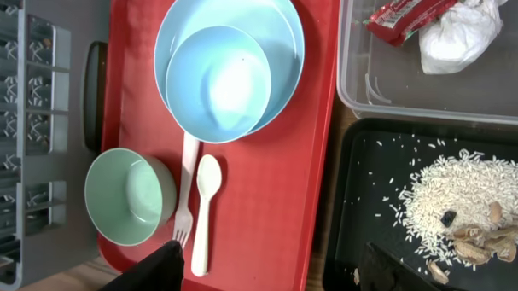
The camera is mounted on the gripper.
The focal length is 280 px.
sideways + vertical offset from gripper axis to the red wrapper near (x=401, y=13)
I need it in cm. right 11.7 cm; up 8.3 cm
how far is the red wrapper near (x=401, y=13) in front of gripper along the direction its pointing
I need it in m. 0.207 m
